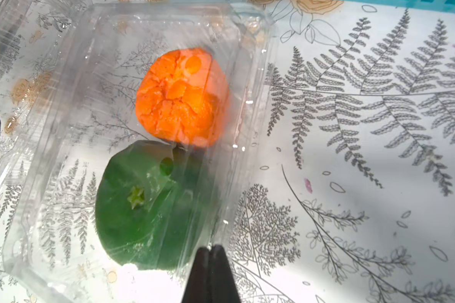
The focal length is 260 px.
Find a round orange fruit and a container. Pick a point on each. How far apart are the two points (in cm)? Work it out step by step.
Round orange fruit: pixel (181, 104), depth: about 15.7 cm
Container: pixel (117, 301), depth: about 19.1 cm
Gap across the image: about 14.5 cm
Depth gap = 19.1 - 15.7 = 3.4 cm
Straight-line distance = sqrt(gap across the image^2 + depth gap^2) = sqrt(14.5^2 + 3.4^2) = 14.9 cm
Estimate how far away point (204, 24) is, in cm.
21.9
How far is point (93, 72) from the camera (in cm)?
26.2
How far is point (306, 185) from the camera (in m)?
0.16
